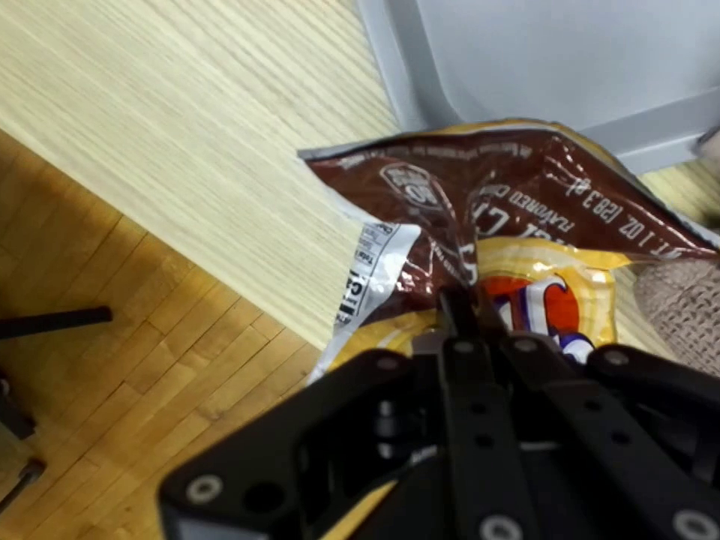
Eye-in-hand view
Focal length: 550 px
[request] What's farther from the viewpoint: the spot at (45, 410) or the table at (195, 151)?
[reply] The spot at (45, 410).
[request] For the spot at (35, 442) and the spot at (337, 26), how much farther from the camera is the first?
[reply] Approx. 1323 mm.
[request] Distance of the spot at (65, 132) relative to the table at (195, 151)?
[reply] Approx. 65 mm.
